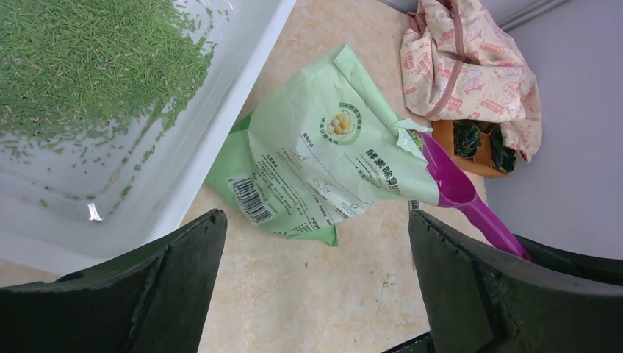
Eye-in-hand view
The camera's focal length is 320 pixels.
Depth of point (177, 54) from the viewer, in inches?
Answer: 16.0 in.
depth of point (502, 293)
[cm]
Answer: 7.4 cm.
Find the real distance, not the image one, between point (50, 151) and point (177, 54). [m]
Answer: 0.183 m.
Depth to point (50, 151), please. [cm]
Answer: 31.8 cm.
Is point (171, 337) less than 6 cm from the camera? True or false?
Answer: False.
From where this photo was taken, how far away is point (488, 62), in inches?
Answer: 26.7 in.
